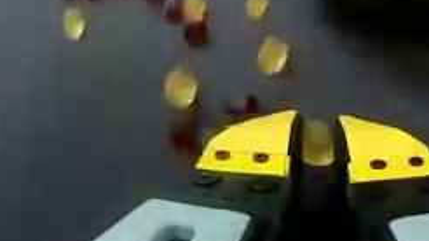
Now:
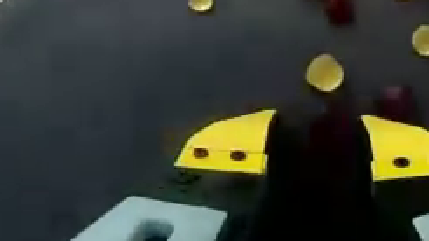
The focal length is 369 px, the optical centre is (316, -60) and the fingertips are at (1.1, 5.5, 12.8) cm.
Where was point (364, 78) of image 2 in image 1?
[217, 93]
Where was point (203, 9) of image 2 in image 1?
[76, 33]
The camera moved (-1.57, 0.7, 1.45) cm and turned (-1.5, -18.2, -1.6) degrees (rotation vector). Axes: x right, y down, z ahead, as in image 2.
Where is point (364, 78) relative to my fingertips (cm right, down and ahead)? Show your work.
Same point in image 1: (217, 93)
Lens distortion: too large to triangulate
Depth by eye ≈ 14.4 cm
Right of the camera ≈ 1.9 cm
Down from the camera ≈ 5.7 cm
Offset = (right, down, depth) - fingertips = (1.9, 5.7, 14.4) - (1.1, 5.5, 12.8) = (0.8, 0.2, 1.6) cm
Between the fingers? no
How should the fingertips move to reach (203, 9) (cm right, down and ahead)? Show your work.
Same point in image 1: (76, 33)
Lens distortion: too large to triangulate
Depth by eye ≈ 19.8 cm
Right of the camera ≈ -6.4 cm
Down from the camera ≈ 3.9 cm
Offset = (right, down, depth) - fingertips = (-6.4, 3.9, 19.8) - (1.1, 5.5, 12.8) = (-7.5, -1.6, 7.0) cm
Between the fingers? no
